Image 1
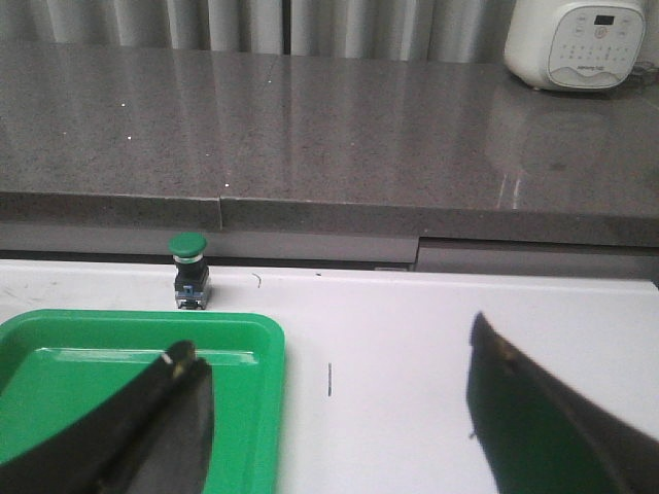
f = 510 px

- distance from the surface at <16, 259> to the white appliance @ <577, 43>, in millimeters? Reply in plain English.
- Measured point to point, the surface at <16, 259> and the white appliance @ <577, 43> are 884 mm apart.
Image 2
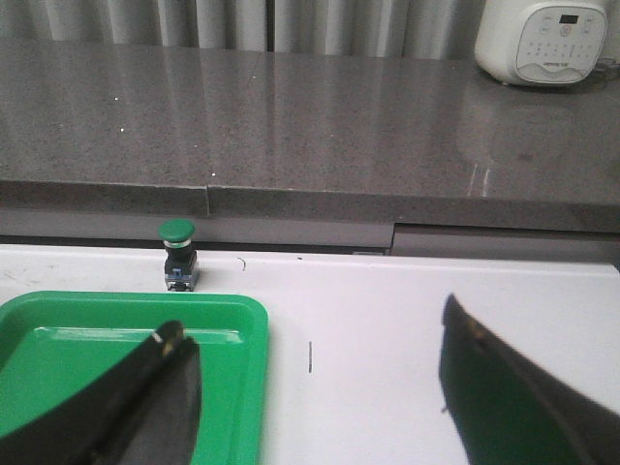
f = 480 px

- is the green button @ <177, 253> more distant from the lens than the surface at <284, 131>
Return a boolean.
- false
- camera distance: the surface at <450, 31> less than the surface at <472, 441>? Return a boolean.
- false
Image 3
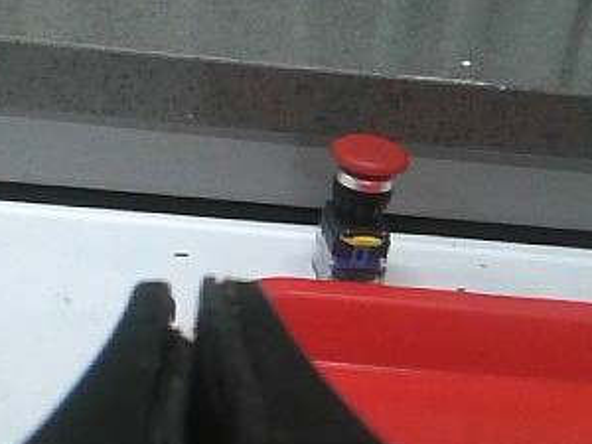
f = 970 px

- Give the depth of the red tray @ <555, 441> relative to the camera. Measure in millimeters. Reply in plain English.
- Along the camera's viewing axis, the red tray @ <555, 441> is 426 mm out.
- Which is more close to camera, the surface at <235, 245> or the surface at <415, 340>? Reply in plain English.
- The nearer to the camera, of the surface at <235, 245> and the surface at <415, 340>, is the surface at <415, 340>.
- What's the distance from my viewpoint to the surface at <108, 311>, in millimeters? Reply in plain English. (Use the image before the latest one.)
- Measured from the camera, the surface at <108, 311> is 477 mm away.
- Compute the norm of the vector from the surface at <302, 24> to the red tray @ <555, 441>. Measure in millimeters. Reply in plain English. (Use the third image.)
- The distance from the surface at <302, 24> to the red tray @ <555, 441> is 287 mm.
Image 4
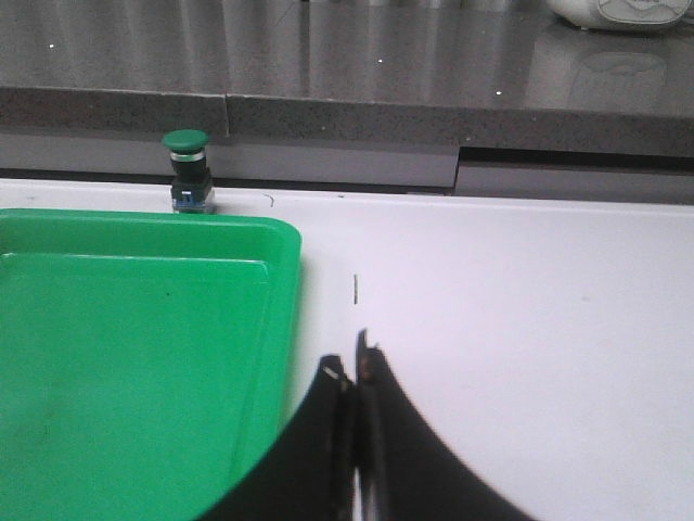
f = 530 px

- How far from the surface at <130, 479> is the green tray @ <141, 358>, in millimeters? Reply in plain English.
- The distance separating the green tray @ <141, 358> and the surface at <130, 479> is roughly 84 mm.
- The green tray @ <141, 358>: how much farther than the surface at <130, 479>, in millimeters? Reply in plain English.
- Behind the surface at <130, 479>, at a greater camera distance, sits the green tray @ <141, 358>, by 68 mm.
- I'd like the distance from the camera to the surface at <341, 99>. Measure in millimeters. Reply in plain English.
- By my estimate, the surface at <341, 99> is 497 mm from the camera.
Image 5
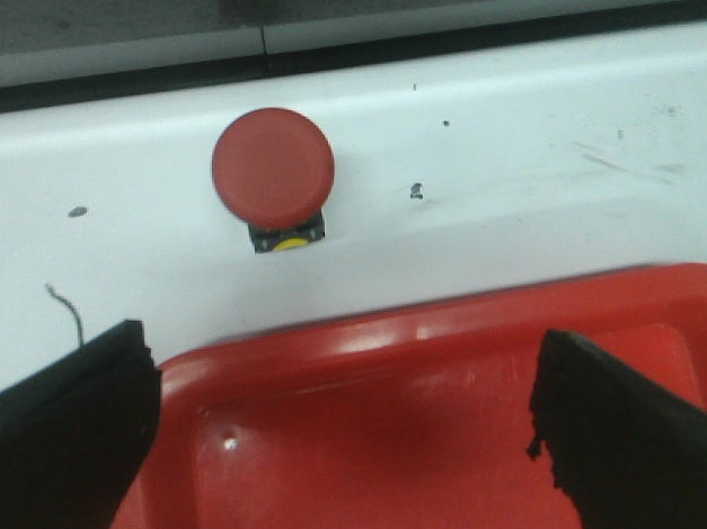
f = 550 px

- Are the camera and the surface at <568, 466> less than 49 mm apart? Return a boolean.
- false
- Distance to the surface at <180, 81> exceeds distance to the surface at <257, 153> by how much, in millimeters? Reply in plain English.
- Measured from the camera, the surface at <180, 81> sits behind the surface at <257, 153> by 76 mm.
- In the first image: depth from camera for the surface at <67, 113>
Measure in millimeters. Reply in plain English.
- The surface at <67, 113> appears at a camera distance of 712 mm.
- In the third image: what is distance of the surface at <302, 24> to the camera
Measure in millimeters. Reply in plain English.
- Measured from the camera, the surface at <302, 24> is 592 mm away.
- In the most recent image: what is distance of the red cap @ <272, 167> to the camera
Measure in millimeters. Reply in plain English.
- Seen from the camera, the red cap @ <272, 167> lies at a depth of 179 mm.
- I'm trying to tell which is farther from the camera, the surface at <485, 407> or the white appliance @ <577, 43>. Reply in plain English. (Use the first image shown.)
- In terms of distance to the camera, between the surface at <485, 407> and the white appliance @ <577, 43> the larger belongs to the white appliance @ <577, 43>.
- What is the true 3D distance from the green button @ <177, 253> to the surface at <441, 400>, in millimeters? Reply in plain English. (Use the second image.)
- Taking depth into account, the green button @ <177, 253> and the surface at <441, 400> are 299 mm apart.
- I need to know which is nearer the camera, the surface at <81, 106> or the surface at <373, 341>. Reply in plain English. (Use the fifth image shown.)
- Between the surface at <81, 106> and the surface at <373, 341>, the one that comes first in depth is the surface at <373, 341>.
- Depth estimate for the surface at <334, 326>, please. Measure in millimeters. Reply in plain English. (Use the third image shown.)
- The camera is separated from the surface at <334, 326> by 444 mm.
